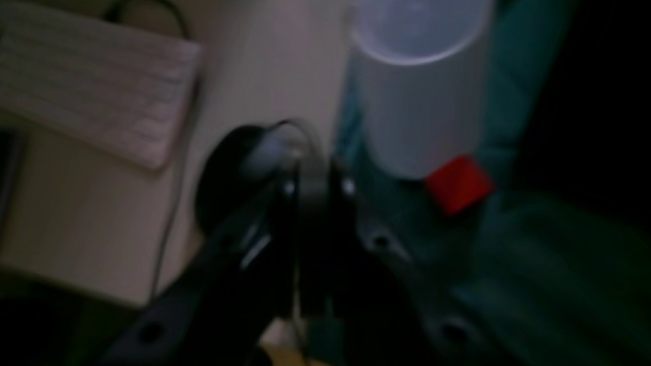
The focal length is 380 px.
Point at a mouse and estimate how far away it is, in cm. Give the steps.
Location: (244, 162)
Edges: (194, 207), (278, 131)
Apparent size = √((278 − 194)² + (207 − 131)²) = 113 px
True size ≈ 8.9 cm
Depth = focal length × true size / apparent size = 380 × 8.9 / 113 = 29.9 cm
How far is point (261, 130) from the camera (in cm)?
29.9
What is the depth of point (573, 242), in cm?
23.5
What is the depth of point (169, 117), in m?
0.34
